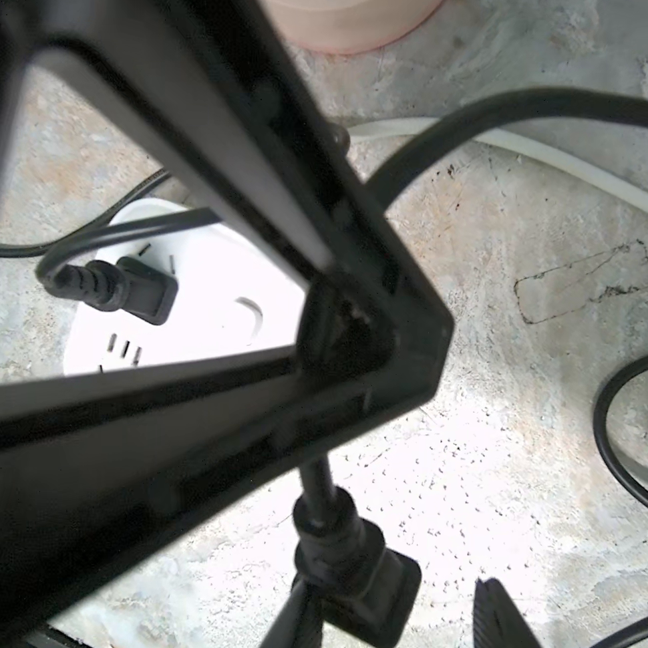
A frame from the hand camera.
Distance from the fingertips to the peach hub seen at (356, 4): nineteen centimetres.
